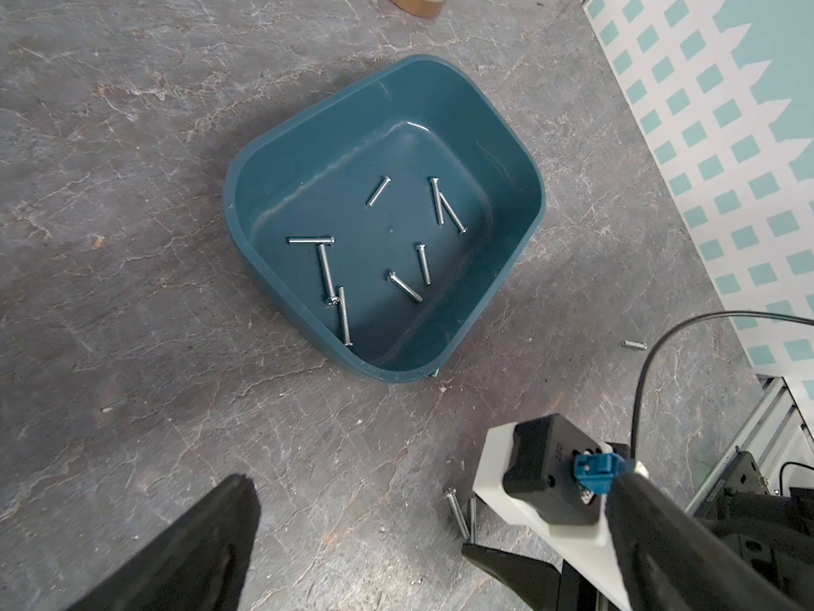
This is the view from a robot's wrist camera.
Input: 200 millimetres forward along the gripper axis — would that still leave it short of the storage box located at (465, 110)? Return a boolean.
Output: true
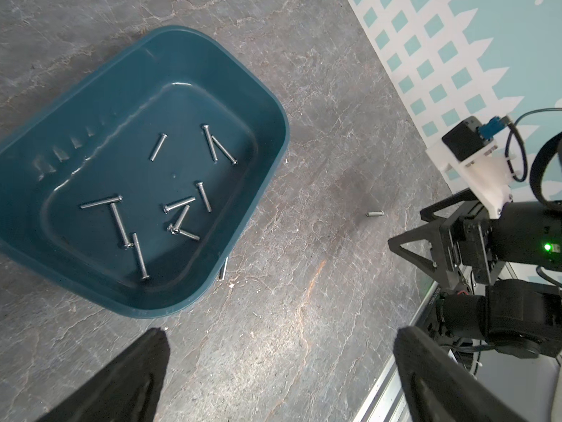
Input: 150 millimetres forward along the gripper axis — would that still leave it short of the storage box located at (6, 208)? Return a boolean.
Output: false
